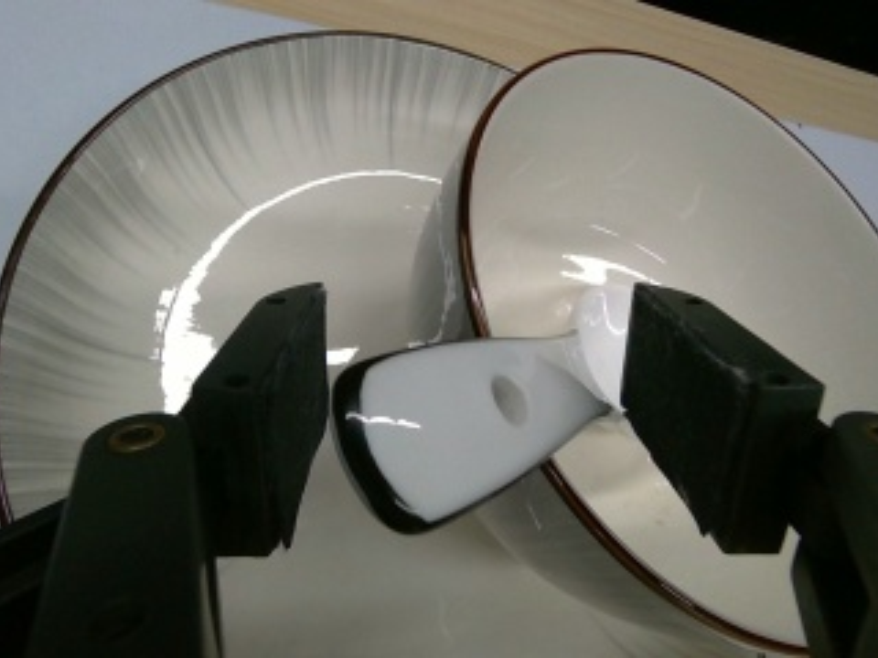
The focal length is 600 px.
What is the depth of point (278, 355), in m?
0.067
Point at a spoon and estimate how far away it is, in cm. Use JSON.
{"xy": [456, 412], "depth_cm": 6.1}
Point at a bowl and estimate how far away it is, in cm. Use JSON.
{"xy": [626, 182], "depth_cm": 14.2}
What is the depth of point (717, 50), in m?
0.336
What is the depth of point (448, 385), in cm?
6.2
